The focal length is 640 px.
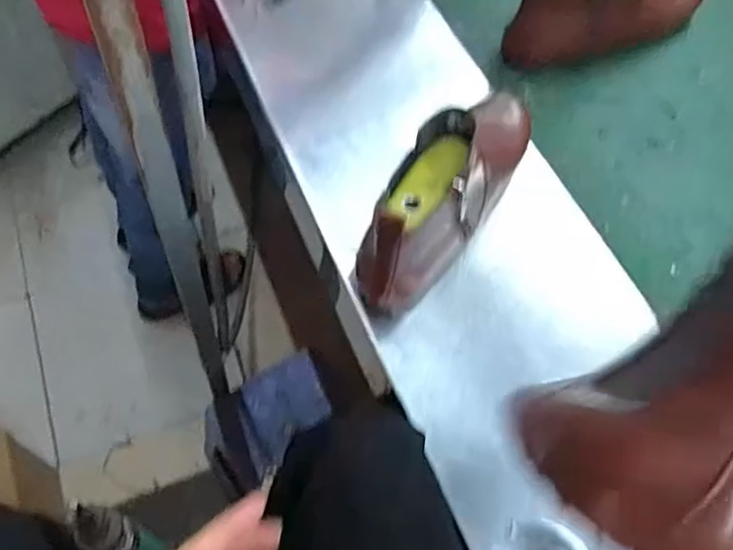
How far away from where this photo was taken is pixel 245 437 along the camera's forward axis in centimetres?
99.1

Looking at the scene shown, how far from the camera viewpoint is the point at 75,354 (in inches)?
52.31

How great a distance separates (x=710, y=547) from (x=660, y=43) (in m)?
0.71

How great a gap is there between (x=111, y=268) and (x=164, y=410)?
1.183ft

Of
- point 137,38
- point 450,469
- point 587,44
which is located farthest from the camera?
point 587,44

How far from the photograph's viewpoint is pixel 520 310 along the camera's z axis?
1.846 ft

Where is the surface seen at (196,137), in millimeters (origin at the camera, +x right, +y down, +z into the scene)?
(-145, -116, 519)

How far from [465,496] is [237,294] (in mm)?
930

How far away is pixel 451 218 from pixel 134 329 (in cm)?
103.4

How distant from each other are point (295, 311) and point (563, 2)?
0.87m

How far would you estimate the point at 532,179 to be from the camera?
24.89 inches

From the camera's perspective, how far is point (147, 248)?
4.224 ft

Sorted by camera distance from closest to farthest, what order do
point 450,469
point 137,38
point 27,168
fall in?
point 137,38 < point 450,469 < point 27,168

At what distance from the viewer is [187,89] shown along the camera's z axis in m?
0.48

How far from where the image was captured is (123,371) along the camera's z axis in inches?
51.25

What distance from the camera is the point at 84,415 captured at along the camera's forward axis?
1270 mm

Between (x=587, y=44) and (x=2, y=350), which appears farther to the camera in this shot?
(x=2, y=350)

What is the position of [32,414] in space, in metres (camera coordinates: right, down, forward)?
(-0.714, 0.297, 1.274)

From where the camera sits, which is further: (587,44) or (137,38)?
(587,44)

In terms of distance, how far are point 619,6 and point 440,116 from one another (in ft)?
1.19

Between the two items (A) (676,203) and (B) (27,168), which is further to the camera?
(B) (27,168)

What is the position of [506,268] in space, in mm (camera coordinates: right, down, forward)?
(120, -5, 584)

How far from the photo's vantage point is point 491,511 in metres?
0.48
